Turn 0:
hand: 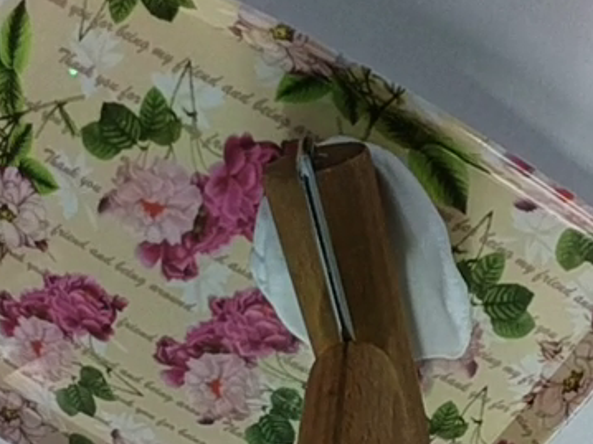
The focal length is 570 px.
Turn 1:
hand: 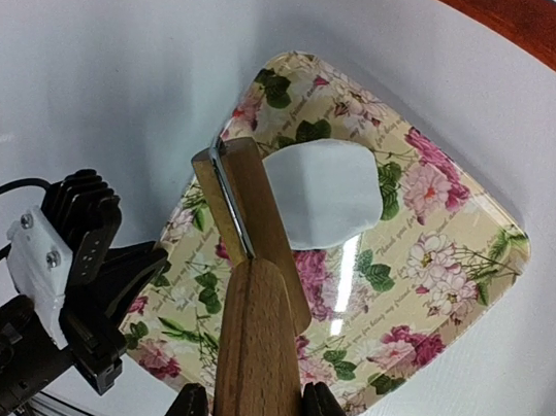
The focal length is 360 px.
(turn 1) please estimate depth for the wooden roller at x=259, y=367 Somewhere near 8.7 cm.
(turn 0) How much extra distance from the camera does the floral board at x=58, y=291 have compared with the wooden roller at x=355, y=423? Something like 10.5 cm.
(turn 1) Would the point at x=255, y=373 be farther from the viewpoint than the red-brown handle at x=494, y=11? No
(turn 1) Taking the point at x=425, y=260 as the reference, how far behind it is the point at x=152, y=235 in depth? Close to 4.5 cm.
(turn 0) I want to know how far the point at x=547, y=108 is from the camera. 16.2 cm, roughly.
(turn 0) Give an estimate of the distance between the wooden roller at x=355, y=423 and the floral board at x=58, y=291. Around 14.9 cm.
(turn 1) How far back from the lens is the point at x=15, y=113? Somewhere near 27.0 cm.
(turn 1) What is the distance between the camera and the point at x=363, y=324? Somewhere near 24.6 cm.
